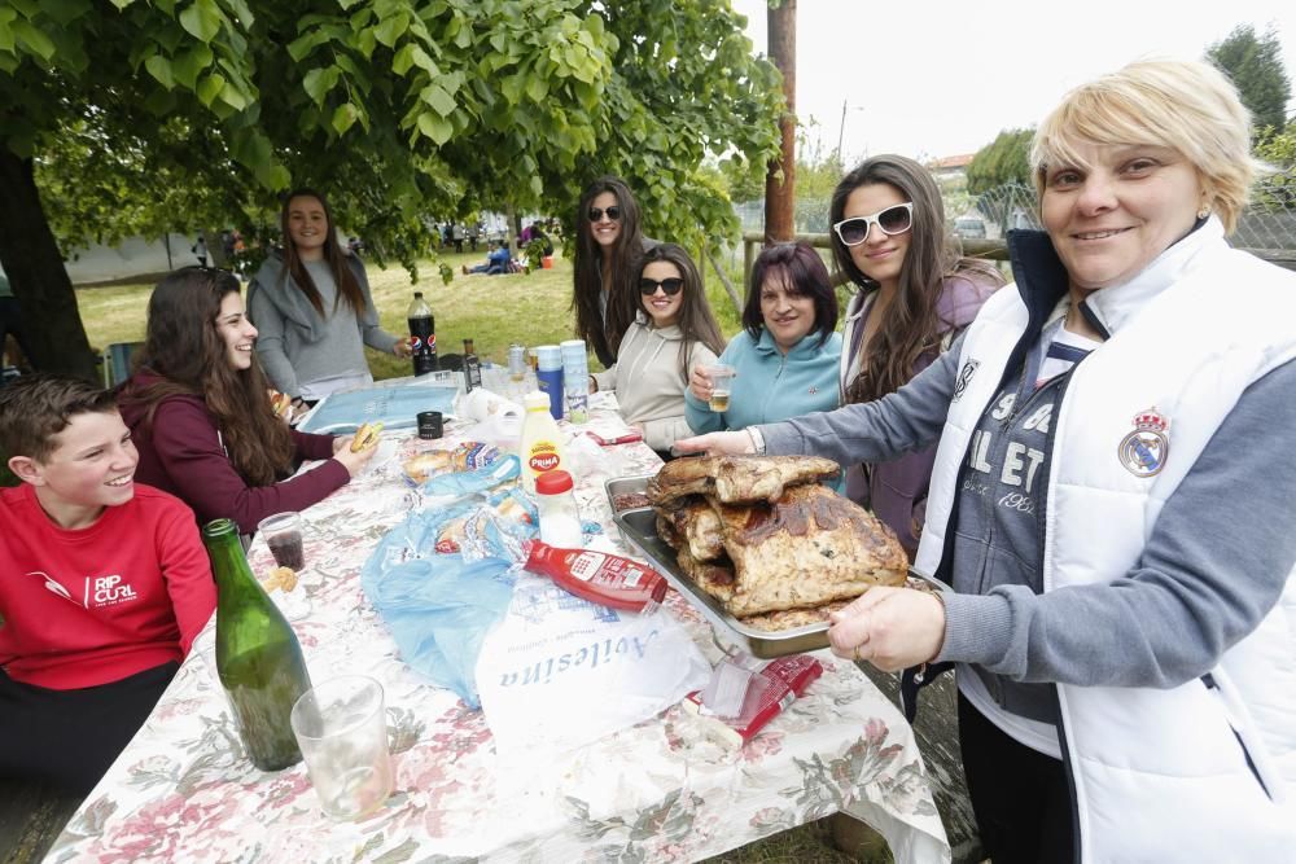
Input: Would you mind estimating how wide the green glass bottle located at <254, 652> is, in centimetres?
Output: roughly 9.9 centimetres
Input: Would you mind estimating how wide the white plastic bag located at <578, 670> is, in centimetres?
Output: roughly 27.7 centimetres
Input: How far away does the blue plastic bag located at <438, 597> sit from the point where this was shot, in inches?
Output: roughly 42.8 inches
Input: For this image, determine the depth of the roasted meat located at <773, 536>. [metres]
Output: roughly 0.889 metres
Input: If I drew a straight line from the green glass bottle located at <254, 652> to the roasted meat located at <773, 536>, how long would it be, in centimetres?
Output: roughly 63.5 centimetres
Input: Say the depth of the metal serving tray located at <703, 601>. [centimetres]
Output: roughly 88.1 centimetres
